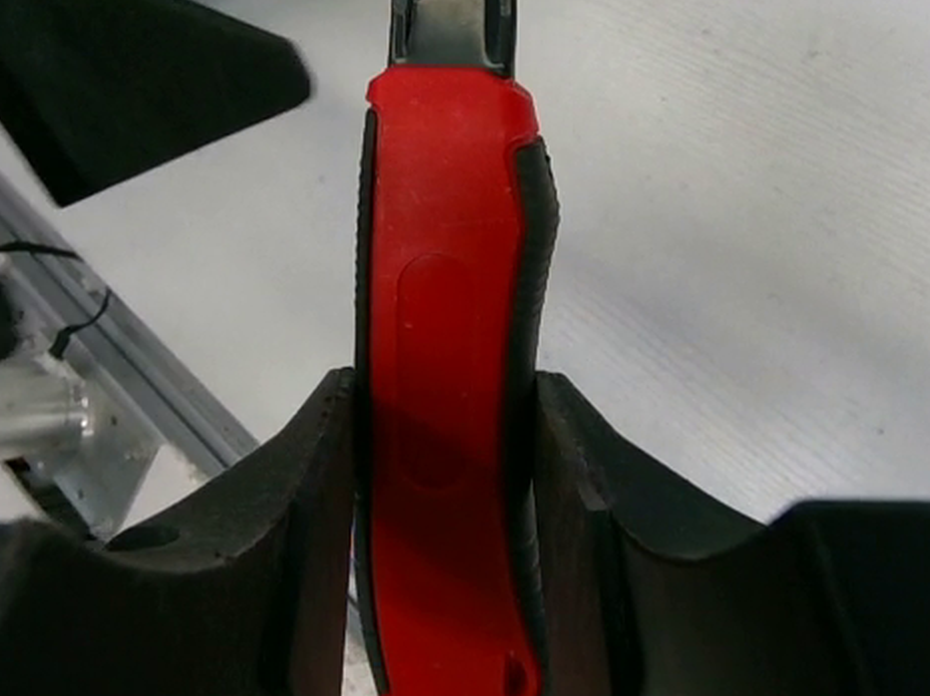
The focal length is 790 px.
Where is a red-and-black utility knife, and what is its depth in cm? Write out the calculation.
Location: (456, 238)
Edges: (358, 335), (535, 340)
Apparent span = sqrt((535 - 358)^2 + (340 - 335)^2) = 177 px
Real span ≈ 3.0 cm
Distance = focal length * real span / apparent span = 790 * 3.0 / 177 = 13.4 cm
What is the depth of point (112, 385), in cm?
49.3
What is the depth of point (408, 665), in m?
0.14
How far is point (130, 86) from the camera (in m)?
0.17
